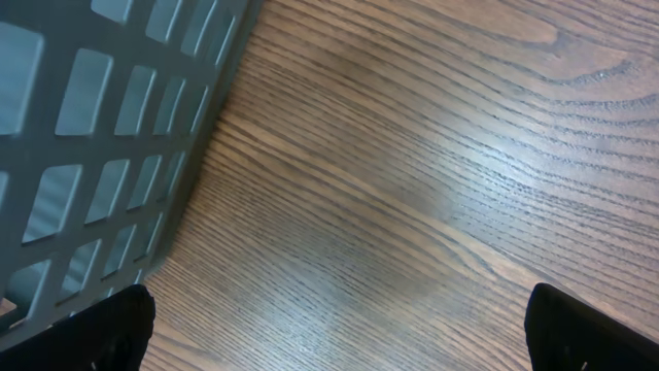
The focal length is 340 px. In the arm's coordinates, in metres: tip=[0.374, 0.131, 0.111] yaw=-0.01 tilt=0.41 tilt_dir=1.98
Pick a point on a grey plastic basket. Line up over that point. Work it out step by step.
Grey plastic basket: pixel (117, 66)
Going straight down, the gripper lands at: (362, 225)
Offset right in the image ≈ -0.072 m
Offset up in the image ≈ 0.071 m
Image right, in the arm's axes = (cos(yaw), sin(yaw)) = (cos(-0.01), sin(-0.01)) = (1.000, -0.010)
Image up, in the arm's axes = (-sin(yaw), cos(yaw)) = (0.010, 1.000)
Move = offset right × image right + offset up × image up = -0.072 × (1.000, -0.010) + 0.071 × (0.010, 1.000) = (-0.071, 0.072) m
New position = tip + move = (0.374, 0.131) + (-0.071, 0.072) = (0.303, 0.203) m
Length of the move = √((-0.071)² + 0.072²) = 0.101 m
Already lined up (within 0.02 m)? 0.101 ≥ 0.02, so no
